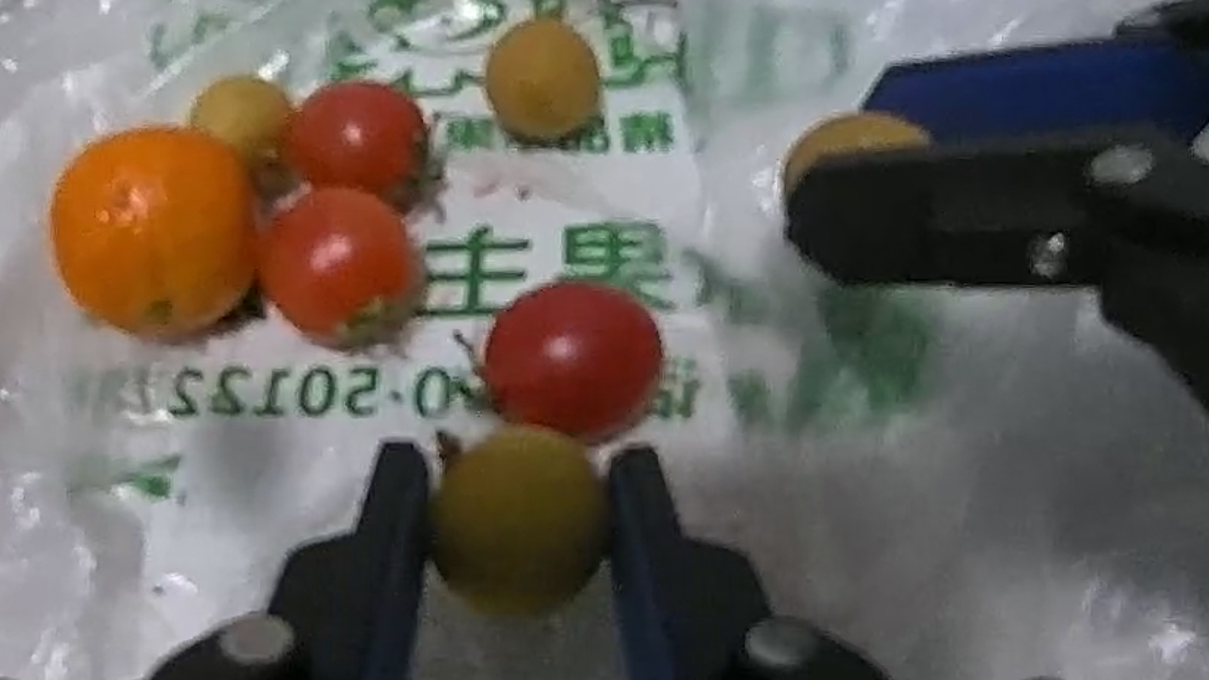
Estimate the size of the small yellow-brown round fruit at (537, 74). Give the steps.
True size ≈ 2.5 cm
Edges: (508, 31), (575, 131)
Apparent size = √((575 - 508)² + (131 - 31)²) = 120 px
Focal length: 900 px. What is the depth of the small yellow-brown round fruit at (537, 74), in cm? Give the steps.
Distance = focal length × true size / apparent size = 900 × 2.5 / 120 = 18.8 cm
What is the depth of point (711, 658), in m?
0.077
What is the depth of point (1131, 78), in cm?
10.6
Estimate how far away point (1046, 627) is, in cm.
11.7
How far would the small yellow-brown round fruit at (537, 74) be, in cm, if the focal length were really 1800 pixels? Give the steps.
Distance = focal length × true size / apparent size = 1800 × 2.5 / 120 = 37.5 cm
